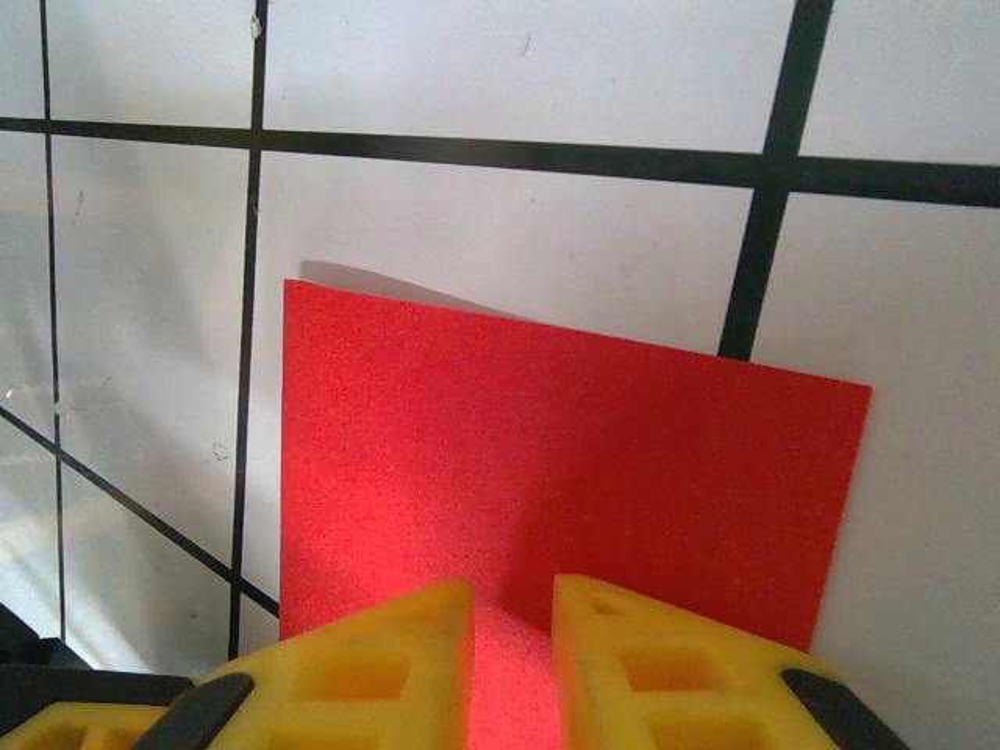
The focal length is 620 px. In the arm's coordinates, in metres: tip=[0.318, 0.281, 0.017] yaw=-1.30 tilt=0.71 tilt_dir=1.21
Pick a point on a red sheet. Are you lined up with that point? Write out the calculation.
Red sheet: pixel (505, 453)
Where the gripper would land, going straight down: (527, 599)
Error right in the image ≈ -0.003 m
Error up in the image ≈ 0.023 m
Image right, in the arm's axes = (cos(yaw), sin(yaw)) = (cos(-1.30), sin(-1.30)) = (0.267, -0.964)
Image up, in the arm's axes = (-sin(yaw), cos(yaw)) = (0.964, 0.267)
Move = error right × image right + error up × image up = -0.003 × (0.267, -0.964) + 0.023 × (0.964, 0.267) = (0.021, 0.009) m
New position = tip + move = (0.318, 0.281) + (0.021, 0.009) = (0.339, 0.290) m
Distance to move = √(0.021² + 0.009²) = 0.023 m
Lined up (within 0.02 m)? 0.023 ≥ 0.02, so no
